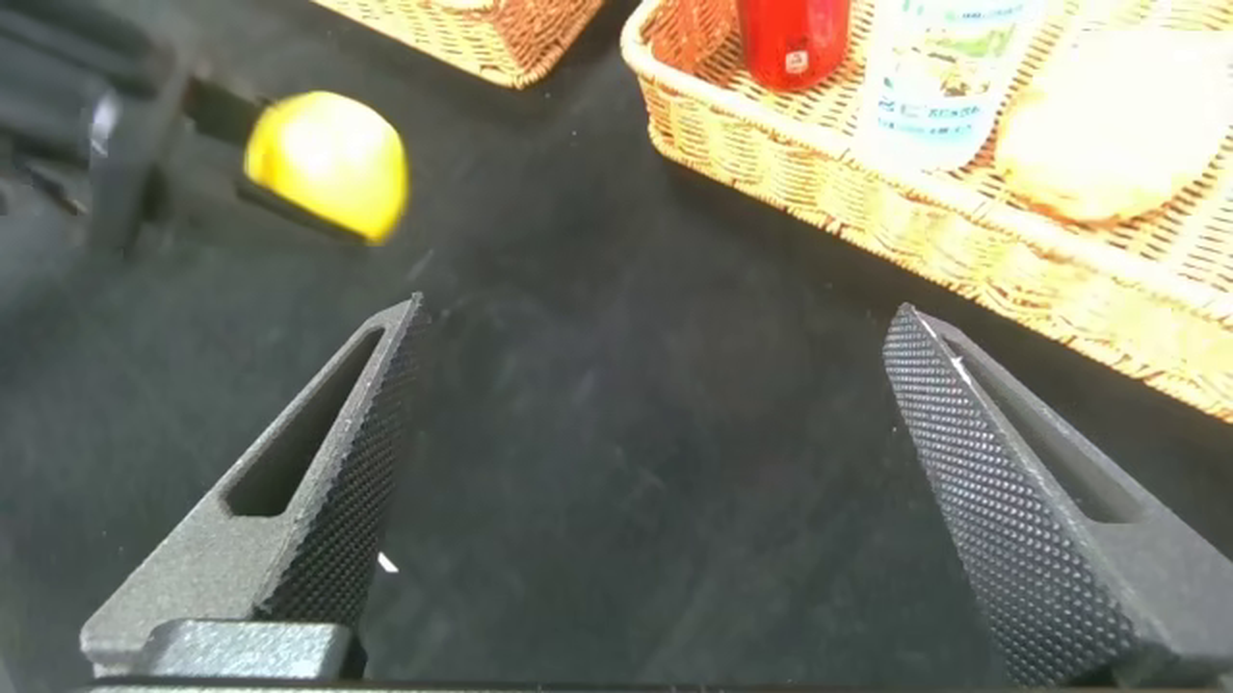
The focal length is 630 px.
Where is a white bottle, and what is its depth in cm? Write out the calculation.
Pixel: (948, 49)
Edge pixels: (867, 70), (1006, 89)
Apparent size = √((1006 − 867)² + (89 − 70)²) = 140 px
True size ≈ 5.6 cm
Depth = focal length × true size ÷ apparent size = 630 × 5.6 ÷ 140 = 25.2 cm
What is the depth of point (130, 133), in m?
0.21
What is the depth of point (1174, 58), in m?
0.24
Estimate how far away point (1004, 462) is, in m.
0.10
